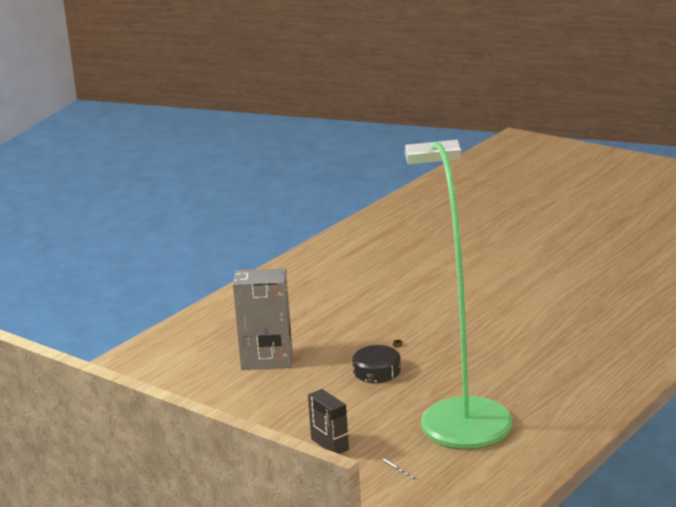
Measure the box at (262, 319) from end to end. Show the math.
Physical size ~ 18.2 cm
Endpoints: (258, 269), (267, 369)
Size in the image = sqrt((267 - 258)**2 + (369 - 269)**2) = 100 px
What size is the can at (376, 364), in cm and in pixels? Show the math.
Physical size ~ 8.3 cm
Endpoints: (352, 364), (400, 364)
Size in the image = 400 - 352 = 48 px
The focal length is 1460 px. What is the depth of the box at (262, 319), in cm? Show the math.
Distance from the camera = focal length * physical size / size in the image = 1460 * 18.2 / 100 = 265.7 cm
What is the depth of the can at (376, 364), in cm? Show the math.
Distance from the camera = focal length * physical size / size in the image = 1460 * 8.3 / 48 = 252.5 cm
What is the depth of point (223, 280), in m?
4.537
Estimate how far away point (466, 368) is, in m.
2.354
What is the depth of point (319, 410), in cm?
233.7
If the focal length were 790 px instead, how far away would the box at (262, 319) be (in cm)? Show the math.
Distance from the camera = focal length * physical size / size in the image = 790 * 18.2 / 100 = 143.8 cm
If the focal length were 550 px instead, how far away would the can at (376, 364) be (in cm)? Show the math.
Distance from the camera = focal length * physical size / size in the image = 550 * 8.3 / 48 = 95.1 cm
